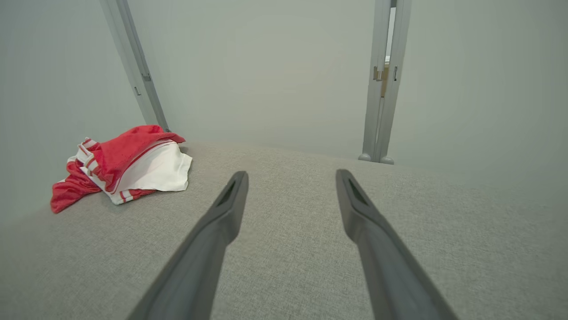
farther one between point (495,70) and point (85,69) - point (85,69)
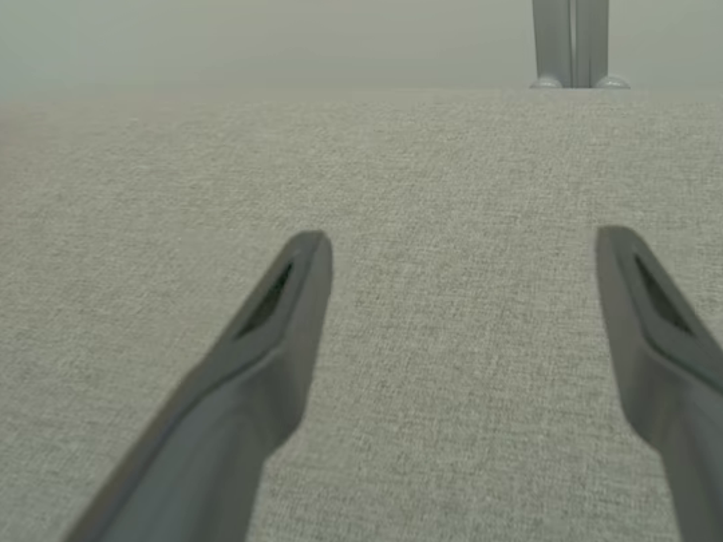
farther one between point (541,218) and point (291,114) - point (291,114)
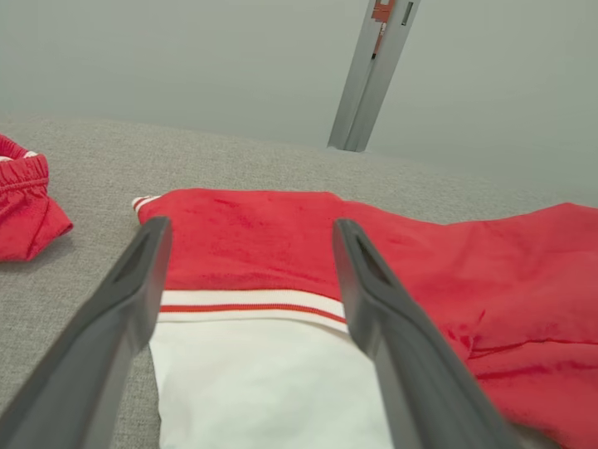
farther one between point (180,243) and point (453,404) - point (180,243)
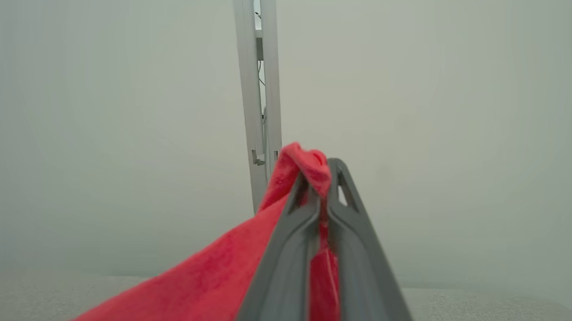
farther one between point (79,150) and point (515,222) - point (79,150)
